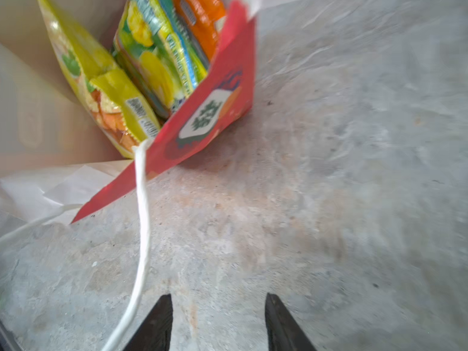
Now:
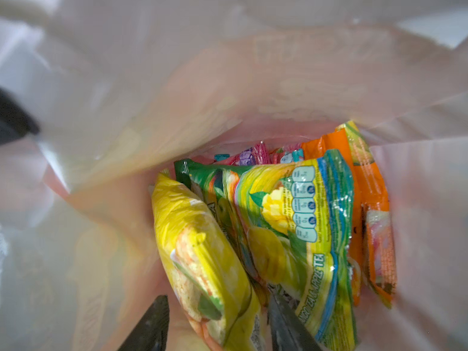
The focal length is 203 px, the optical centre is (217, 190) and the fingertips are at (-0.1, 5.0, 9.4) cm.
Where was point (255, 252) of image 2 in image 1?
[154, 87]
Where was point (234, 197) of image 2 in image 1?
[119, 44]
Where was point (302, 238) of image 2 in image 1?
[155, 32]
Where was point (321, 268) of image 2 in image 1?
[174, 47]
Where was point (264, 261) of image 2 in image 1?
[161, 90]
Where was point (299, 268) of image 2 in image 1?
[171, 64]
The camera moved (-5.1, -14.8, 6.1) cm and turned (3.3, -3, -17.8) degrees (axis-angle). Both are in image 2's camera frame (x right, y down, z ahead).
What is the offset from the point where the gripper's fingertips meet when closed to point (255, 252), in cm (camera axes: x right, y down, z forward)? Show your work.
Same point in image 1: (154, 87)
Lens distortion: small
Corrected for the turn = (154, 87) rotated by (-3.3, 3, 17.8) degrees = (198, 90)
Disparity in y = 90 - 252 = -162 px
Pixels from centre = 90 - 190 = -100 px
Depth = (focal length * move down - pixels from centre * move ahead) / disparity = (203 * (-14.8) - (-100) * 6.1) / (-162) = (-3004.4 - (-610)) / (-162) = -2394.4 / (-162) = 14.8 cm
Right of the camera: about 2.7 cm
Down from the camera: about 4.2 cm
From the fingertips = (right, down, depth) - fingertips = (2.7, 4.2, 14.8) - (-0.1, 5.0, 9.4) = (2.8, -0.8, 5.4) cm
Between the fingers? no
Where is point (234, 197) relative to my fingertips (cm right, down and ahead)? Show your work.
Same point in image 1: (119, 44)
Lens distortion: small
Corrected for the turn = (119, 44) rotated by (-3.3, 3, 17.8) degrees = (180, 44)
Disparity in y = 44 - 197 = -153 px
Pixels from centre = 44 - 190 = -146 px
Depth = (focal length * move down - pixels from centre * move ahead) / disparity = (203 * (-14.8) - (-146) * 6.1) / (-153) = (-3004.4 - (-890.6)) / (-153) = -2113.8 / (-153) = 13.8 cm
Right of the camera = (x - centre x) * depth / focal length = (234 - 217) * 13.8 / 203 = 1.2 cm
Down from the camera = (y - centre y) * depth / focal length = (197 - 190) * 13.8 / 203 = 0.5 cm
From the fingertips = (right, down, depth) - fingertips = (1.2, 0.5, 13.8) - (-0.1, 5.0, 9.4) = (1.3, -4.5, 4.4) cm
Between the fingers? no
